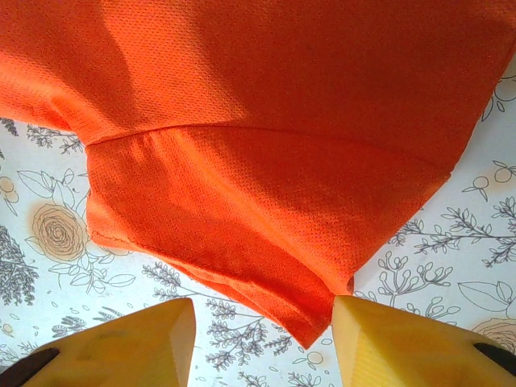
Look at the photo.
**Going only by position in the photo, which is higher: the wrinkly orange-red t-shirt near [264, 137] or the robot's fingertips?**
The wrinkly orange-red t-shirt near [264, 137]

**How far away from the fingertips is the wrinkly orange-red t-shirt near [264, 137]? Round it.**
About 8 cm

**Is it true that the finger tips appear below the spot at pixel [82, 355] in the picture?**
No

